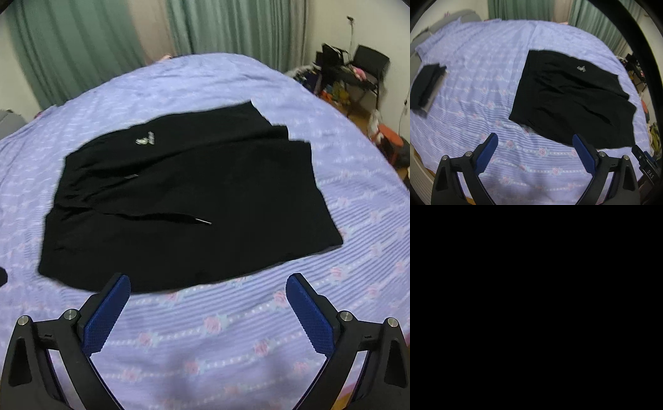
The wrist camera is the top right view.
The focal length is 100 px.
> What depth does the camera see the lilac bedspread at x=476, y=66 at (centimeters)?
approximately 35.3 cm
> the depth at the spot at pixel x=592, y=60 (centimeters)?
approximately 45.2 cm
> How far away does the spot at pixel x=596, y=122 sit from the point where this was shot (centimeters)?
approximately 25.4 cm
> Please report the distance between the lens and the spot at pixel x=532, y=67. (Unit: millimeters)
approximately 333 mm
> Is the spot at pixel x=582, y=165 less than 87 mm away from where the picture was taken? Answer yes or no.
no
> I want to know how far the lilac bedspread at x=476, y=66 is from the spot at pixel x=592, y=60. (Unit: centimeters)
approximately 61.5 cm
